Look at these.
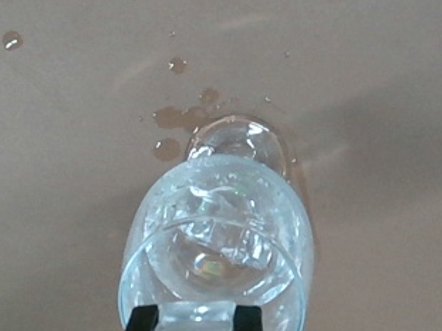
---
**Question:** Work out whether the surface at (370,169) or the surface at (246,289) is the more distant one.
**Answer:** surface at (370,169)

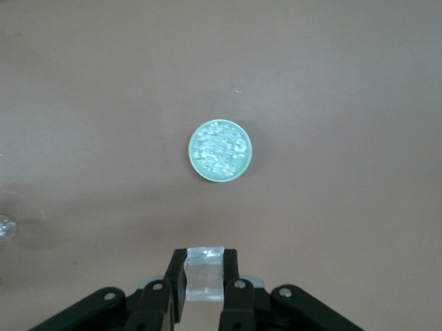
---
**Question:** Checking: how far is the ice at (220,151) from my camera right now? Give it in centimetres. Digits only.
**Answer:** 59.7

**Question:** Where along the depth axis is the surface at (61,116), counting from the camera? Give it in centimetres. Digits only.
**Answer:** 62.1

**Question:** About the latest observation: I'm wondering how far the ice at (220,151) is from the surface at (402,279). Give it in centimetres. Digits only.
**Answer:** 56.3

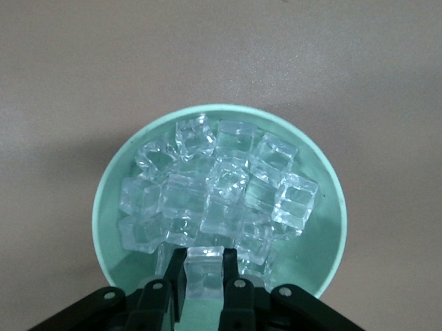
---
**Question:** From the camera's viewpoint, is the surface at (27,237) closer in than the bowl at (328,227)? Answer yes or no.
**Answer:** No

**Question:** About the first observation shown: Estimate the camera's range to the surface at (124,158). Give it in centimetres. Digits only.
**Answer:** 38.1

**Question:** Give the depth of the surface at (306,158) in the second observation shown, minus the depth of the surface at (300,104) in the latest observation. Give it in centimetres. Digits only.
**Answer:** 44.9

